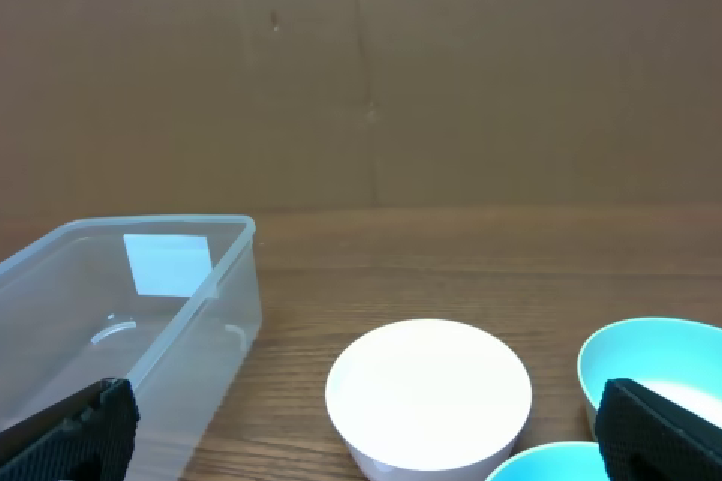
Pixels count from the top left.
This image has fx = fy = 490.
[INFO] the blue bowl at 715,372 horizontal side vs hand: Right
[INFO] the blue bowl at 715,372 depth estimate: 30.4cm
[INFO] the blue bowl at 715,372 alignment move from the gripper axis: Right 22.4cm, down 13.8cm
